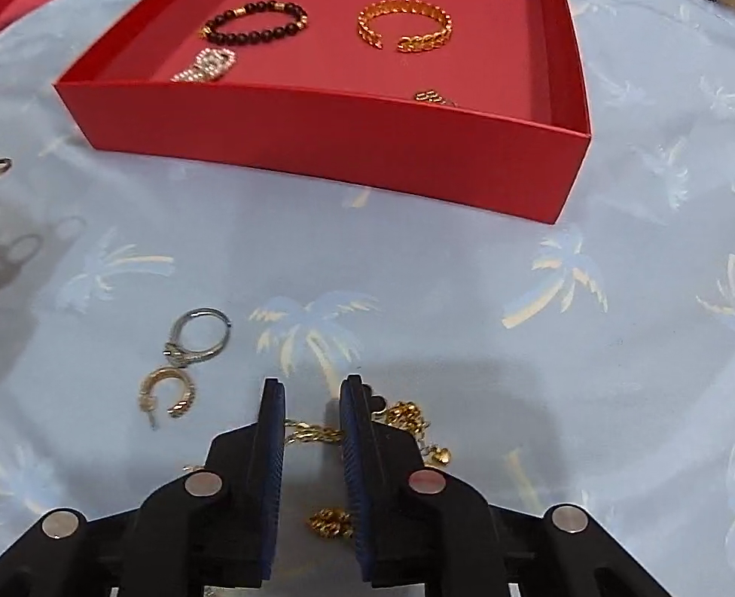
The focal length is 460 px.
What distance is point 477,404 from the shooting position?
0.137m

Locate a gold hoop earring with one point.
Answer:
(169, 391)

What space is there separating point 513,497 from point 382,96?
13.3 cm

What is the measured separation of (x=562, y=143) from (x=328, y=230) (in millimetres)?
92

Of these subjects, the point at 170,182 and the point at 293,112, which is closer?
the point at 293,112

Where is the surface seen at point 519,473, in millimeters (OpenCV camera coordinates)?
(45, 50, 123)

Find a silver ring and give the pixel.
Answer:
(199,335)

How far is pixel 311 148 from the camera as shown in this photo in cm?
17.9

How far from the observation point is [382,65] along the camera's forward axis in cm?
23.3

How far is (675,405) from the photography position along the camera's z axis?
0.432 feet

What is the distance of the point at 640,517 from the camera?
112 mm

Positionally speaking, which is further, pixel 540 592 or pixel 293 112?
pixel 293 112

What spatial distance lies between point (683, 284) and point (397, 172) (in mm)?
128

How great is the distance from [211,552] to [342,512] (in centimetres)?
5.9

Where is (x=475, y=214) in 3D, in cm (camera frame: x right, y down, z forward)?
(4.4, -3.3, 18.1)

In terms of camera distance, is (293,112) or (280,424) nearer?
(280,424)

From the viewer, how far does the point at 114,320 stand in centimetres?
15.2

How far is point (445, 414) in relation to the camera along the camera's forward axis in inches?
5.32

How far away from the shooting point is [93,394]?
135 millimetres
